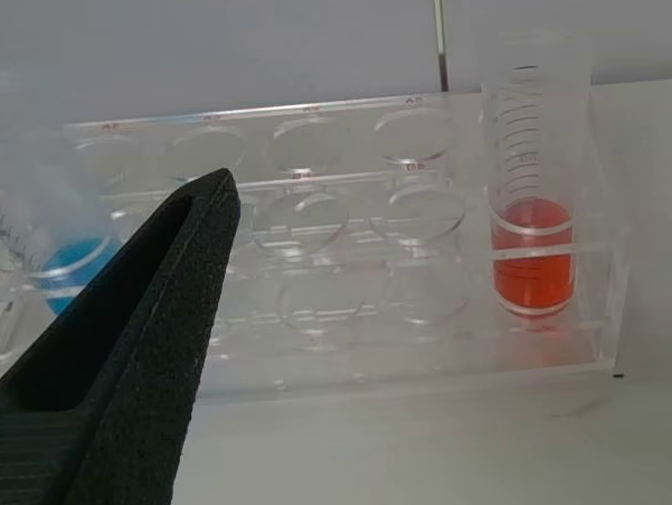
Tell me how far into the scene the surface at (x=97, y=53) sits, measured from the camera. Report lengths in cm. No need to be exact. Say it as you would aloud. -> thirty-nine centimetres
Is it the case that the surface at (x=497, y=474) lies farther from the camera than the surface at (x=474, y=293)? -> no
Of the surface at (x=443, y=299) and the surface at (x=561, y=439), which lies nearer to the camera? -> the surface at (x=561, y=439)
